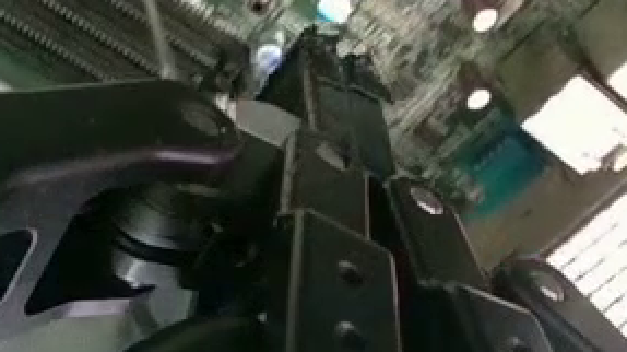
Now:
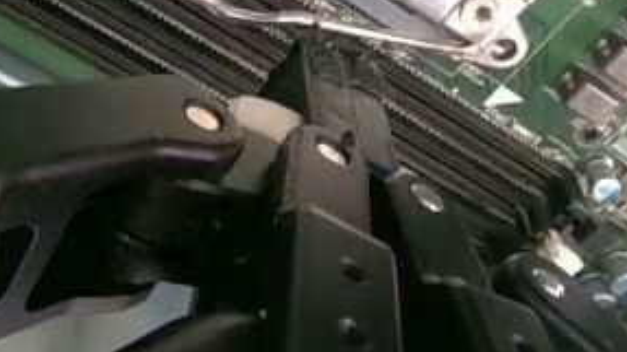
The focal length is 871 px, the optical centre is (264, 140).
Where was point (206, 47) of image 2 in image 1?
out of view
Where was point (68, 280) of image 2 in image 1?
on the gripper
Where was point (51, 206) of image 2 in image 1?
on the gripper
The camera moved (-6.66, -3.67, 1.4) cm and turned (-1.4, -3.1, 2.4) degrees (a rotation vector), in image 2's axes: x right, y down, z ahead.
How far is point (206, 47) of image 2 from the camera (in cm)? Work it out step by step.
Same point in image 1: out of view, so can't triangulate
Depth by eye ≈ 18.7 cm
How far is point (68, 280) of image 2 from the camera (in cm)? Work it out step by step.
Same point in image 1: it moves with the camera, so can't triangulate
Depth by eye ≈ 10.5 cm
